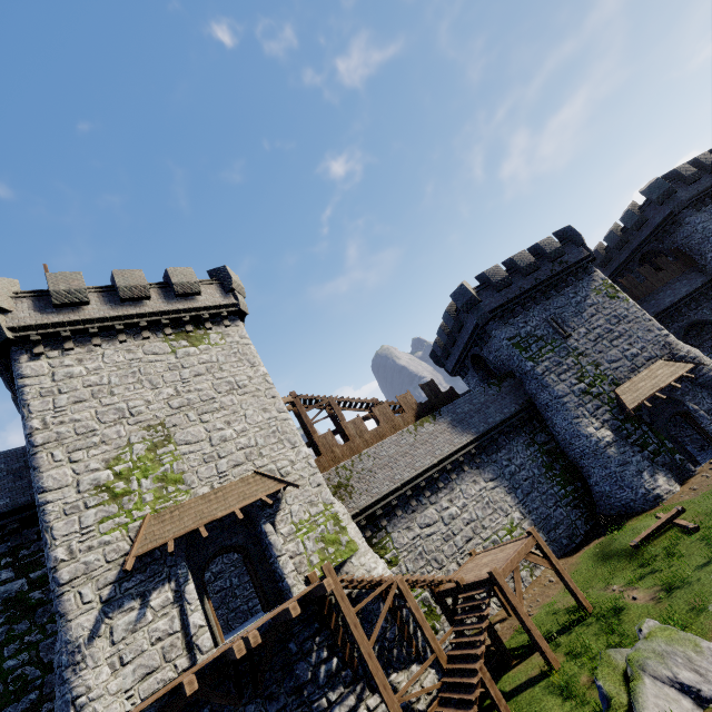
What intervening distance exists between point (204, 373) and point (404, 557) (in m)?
13.7

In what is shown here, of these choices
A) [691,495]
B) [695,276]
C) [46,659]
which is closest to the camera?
[46,659]

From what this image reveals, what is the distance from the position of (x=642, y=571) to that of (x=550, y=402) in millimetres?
10150

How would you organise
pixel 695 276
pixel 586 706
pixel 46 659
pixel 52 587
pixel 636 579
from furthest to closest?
pixel 695 276, pixel 636 579, pixel 46 659, pixel 52 587, pixel 586 706

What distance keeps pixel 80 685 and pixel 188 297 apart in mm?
15661

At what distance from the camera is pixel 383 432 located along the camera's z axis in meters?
21.7

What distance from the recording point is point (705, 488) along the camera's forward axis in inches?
695

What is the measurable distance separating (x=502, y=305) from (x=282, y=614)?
22.0 meters

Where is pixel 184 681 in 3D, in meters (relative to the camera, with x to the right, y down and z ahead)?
(-4.50, 8.52, 9.32)

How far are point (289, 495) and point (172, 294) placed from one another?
12231 millimetres

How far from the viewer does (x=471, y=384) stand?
3222 cm

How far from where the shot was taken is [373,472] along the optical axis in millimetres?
19594

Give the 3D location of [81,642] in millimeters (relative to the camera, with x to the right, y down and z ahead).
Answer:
(-8058, 8418, 10461)

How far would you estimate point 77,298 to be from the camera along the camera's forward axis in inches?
643

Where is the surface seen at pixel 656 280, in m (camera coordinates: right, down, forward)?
(24.50, -6.11, 28.98)

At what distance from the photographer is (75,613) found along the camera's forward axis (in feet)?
35.4

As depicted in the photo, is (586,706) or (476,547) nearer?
(586,706)

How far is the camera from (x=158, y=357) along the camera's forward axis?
1705 centimetres

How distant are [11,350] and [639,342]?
34550 mm

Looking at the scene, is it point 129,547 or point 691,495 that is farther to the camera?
point 691,495

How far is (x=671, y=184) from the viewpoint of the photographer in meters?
29.2

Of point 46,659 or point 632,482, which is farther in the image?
point 632,482

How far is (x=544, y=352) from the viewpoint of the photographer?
23875mm
